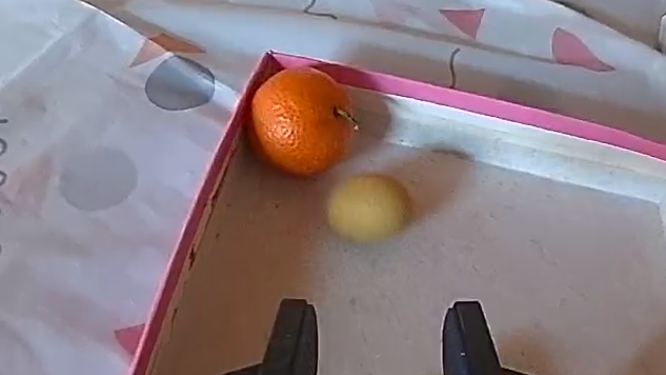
[request] For the small tan fruit at (366, 206), is its width over 7 centimeters? Yes or no?
[reply] no
[request] I'm about to grab the orange at (302, 125). How wide is it?
[reply] 3.6 centimeters
[request] Please compute the straight-line distance between the small tan fruit at (366, 206) and the orange at (302, 125).
[reply] 3.5 centimeters
